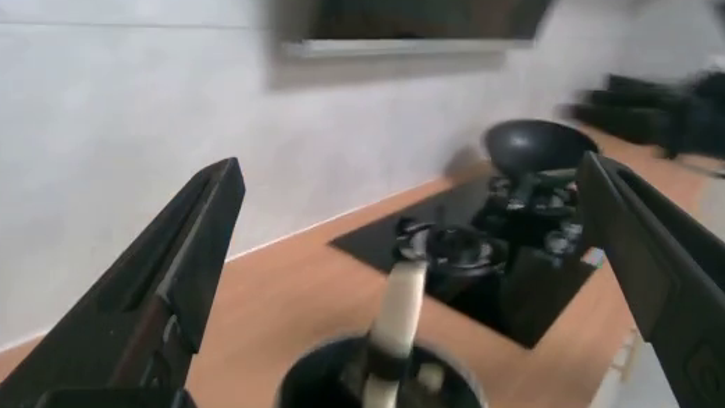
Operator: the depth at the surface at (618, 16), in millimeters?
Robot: 1595 millimeters or so.
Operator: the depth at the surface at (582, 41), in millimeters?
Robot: 1499 millimeters or so.
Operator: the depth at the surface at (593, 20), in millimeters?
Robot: 1481 millimeters or so.
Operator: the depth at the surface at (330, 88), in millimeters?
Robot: 896 millimeters or so.
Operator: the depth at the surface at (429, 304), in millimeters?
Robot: 755 millimeters or so.
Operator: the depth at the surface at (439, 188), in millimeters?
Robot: 1243 millimeters or so.
